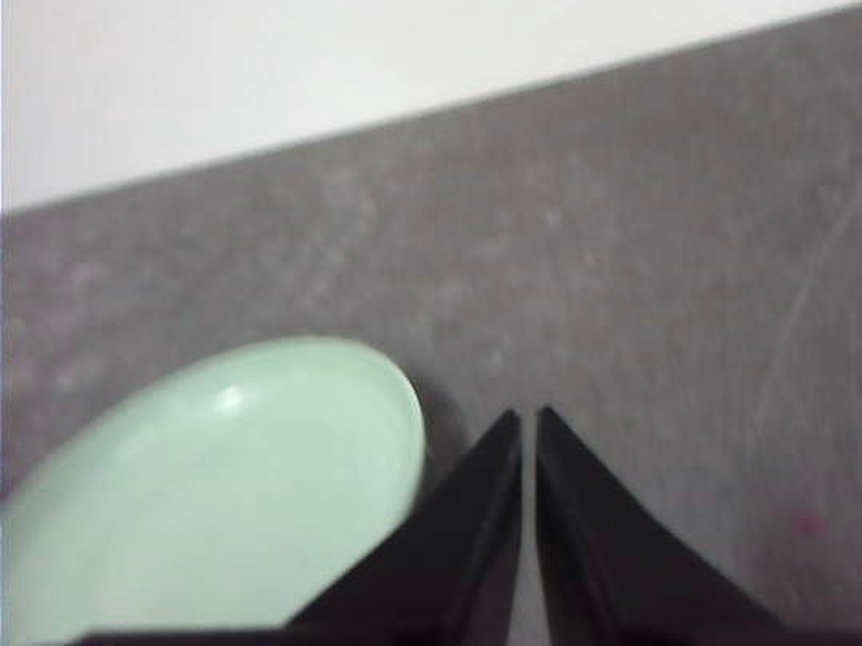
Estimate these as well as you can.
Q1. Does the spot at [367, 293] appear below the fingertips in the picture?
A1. no

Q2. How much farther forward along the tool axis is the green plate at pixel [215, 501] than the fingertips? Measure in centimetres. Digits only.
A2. 16

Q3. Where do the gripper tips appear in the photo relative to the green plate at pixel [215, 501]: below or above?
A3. above

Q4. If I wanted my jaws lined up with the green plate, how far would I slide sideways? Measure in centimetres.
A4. left: 14

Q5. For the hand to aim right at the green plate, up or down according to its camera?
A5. down

